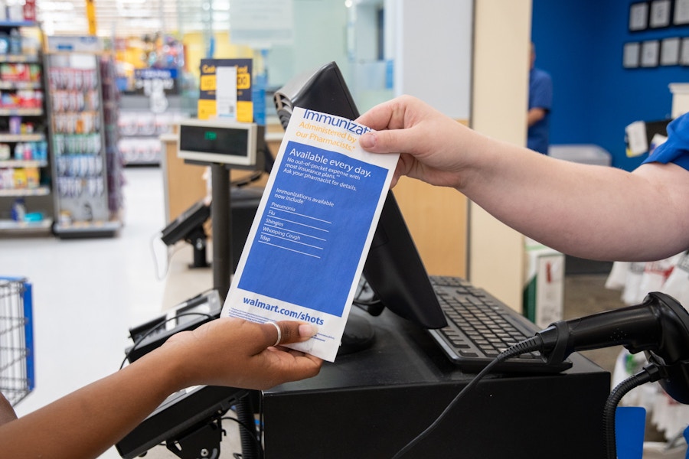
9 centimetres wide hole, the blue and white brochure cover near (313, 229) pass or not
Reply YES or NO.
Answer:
NO
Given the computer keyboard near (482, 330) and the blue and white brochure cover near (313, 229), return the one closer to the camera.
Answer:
the blue and white brochure cover
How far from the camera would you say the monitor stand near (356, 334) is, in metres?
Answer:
1.273 metres
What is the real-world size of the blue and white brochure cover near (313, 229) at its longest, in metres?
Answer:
0.257 metres
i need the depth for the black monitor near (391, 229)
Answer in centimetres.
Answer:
120.6 centimetres
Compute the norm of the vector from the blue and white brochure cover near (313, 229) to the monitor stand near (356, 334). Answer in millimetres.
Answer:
227 millimetres
